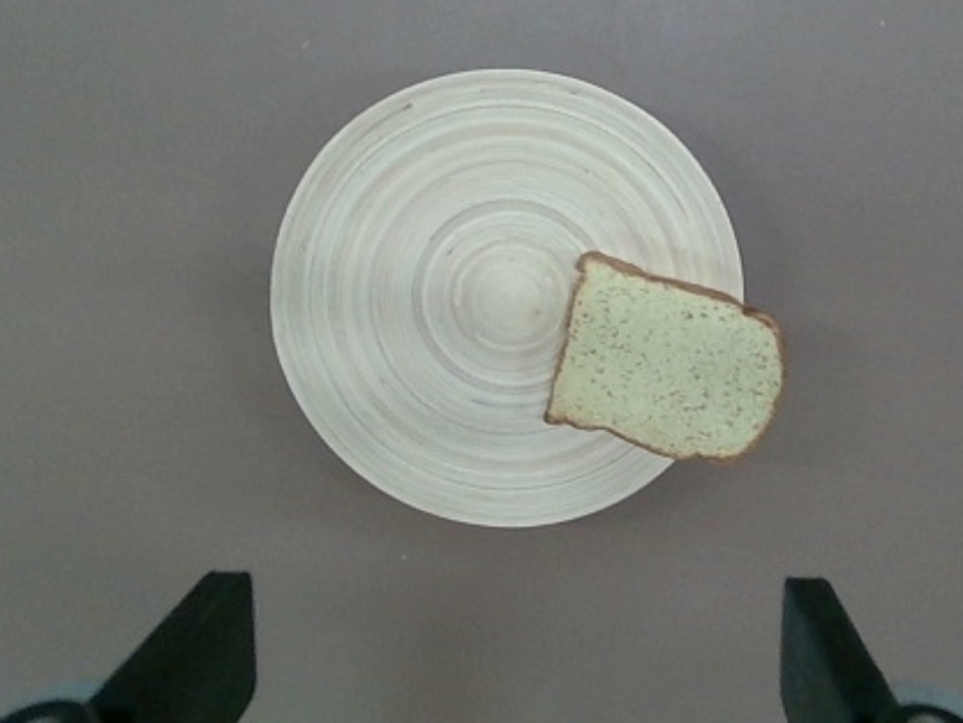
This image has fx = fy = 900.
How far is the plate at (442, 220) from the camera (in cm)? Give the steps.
True size ≈ 29.5 cm
Edges: (408, 501), (585, 84)
Apparent size = √((585 - 408)² + (501 - 84)²) = 453 px
Depth = focal length · true size / apparent size = 900 · 29.5 / 453 = 58.6 cm
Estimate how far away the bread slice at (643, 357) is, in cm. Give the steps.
True size ≈ 13.8 cm
Edges: (565, 335), (776, 396)
Apparent size = √((776 - 565)² + (396 - 335)²) = 220 px
Depth = focal length · true size / apparent size = 900 · 13.8 / 220 = 56.5 cm
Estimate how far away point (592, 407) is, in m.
0.579
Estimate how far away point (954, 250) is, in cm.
60.3
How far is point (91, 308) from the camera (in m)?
0.602
